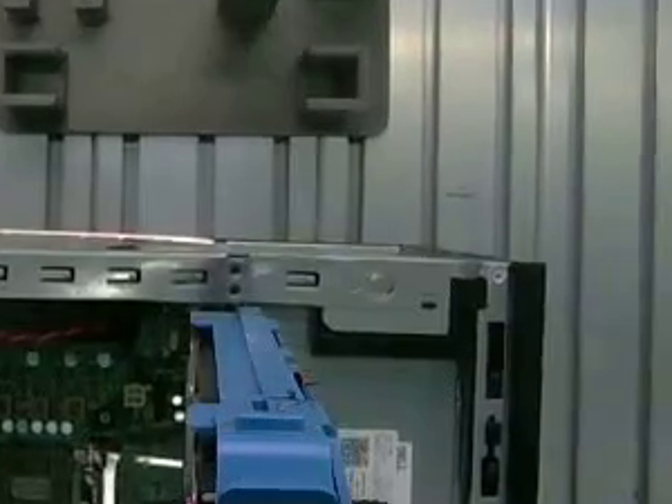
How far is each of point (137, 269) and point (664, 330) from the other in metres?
0.330

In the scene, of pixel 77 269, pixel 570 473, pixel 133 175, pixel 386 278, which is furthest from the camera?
pixel 570 473

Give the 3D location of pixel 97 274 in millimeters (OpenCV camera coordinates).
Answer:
(-79, 8, 289)

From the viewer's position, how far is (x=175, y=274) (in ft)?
0.968

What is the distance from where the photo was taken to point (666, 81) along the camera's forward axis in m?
0.509

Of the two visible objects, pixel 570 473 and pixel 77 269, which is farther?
pixel 570 473

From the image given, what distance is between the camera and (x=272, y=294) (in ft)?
0.991

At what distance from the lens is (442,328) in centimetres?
31.3

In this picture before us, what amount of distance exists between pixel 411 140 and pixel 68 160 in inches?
7.18

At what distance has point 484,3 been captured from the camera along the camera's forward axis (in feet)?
1.604

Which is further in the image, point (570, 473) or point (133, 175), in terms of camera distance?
point (570, 473)

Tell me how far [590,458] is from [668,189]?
152mm

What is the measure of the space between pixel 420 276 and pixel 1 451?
0.823ft

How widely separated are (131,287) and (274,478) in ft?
0.571

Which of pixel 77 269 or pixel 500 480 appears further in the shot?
pixel 500 480

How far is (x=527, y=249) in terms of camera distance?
1.636 feet

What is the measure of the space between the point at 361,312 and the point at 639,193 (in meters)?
0.258

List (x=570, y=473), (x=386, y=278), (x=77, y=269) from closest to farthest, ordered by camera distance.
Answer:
(x=77, y=269)
(x=386, y=278)
(x=570, y=473)

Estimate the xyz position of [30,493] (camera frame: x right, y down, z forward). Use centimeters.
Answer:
(-15.4, 12.3, 43.9)

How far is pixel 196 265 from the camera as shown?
0.296 metres

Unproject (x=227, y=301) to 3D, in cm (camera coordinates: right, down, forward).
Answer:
(-3.7, 1.7, 30.0)

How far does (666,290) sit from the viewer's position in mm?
513

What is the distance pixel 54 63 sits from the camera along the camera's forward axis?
0.427 meters
